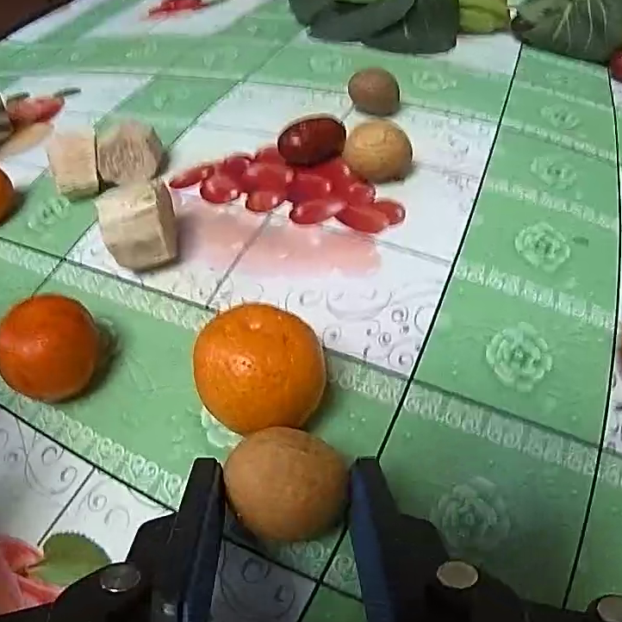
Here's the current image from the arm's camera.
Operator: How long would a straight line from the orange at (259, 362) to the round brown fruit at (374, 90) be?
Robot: ~15.3 cm.
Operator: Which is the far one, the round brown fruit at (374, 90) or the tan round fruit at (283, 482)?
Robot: The round brown fruit.
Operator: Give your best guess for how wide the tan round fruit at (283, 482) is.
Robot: ~2.6 cm.
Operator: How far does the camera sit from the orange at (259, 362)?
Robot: ~11.9 cm.
